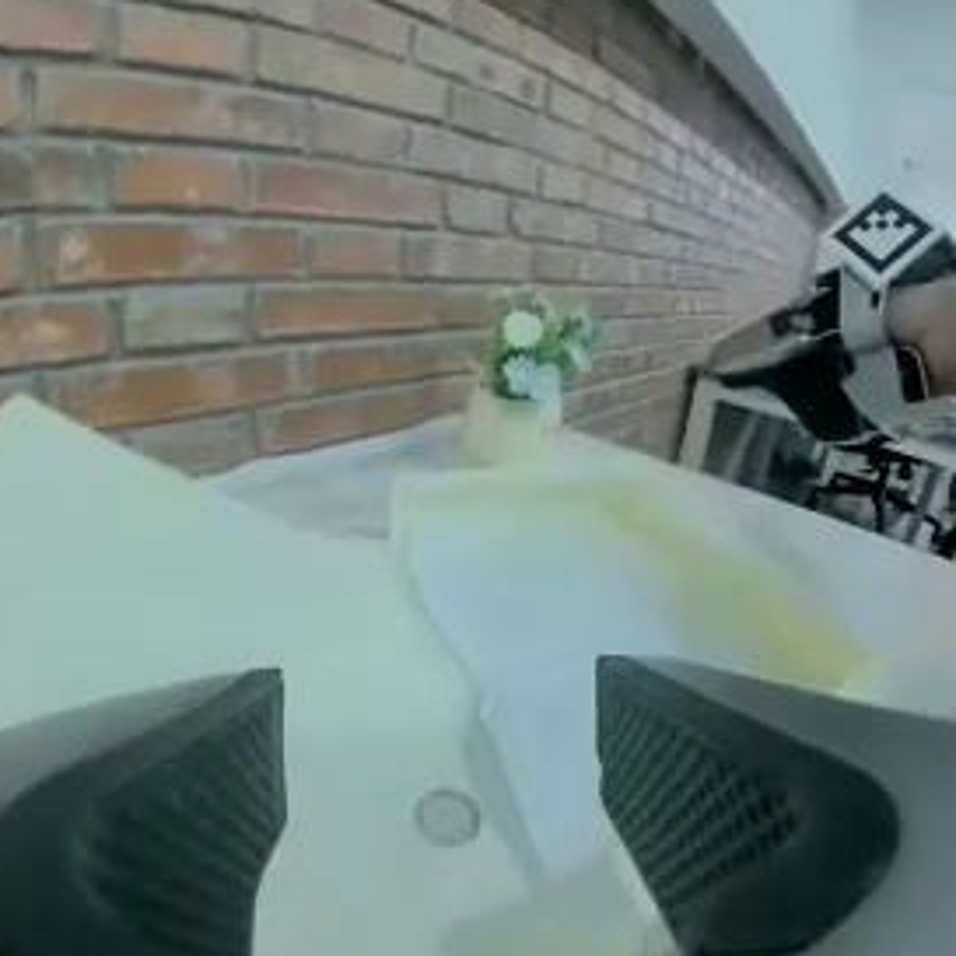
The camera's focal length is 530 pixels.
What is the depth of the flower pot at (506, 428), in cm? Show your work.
Actual span ≈ 9.5 cm
Opposite edges: (465, 423), (551, 435)
Span in the image = sqrt((551 - 465)^2 + (435 - 423)^2) = 87 px
Distance = focal length * actual span / span in the image = 530 * 9.5 / 87 = 57.9 cm
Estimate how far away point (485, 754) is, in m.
0.228
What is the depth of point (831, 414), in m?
0.337
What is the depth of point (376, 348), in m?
0.589
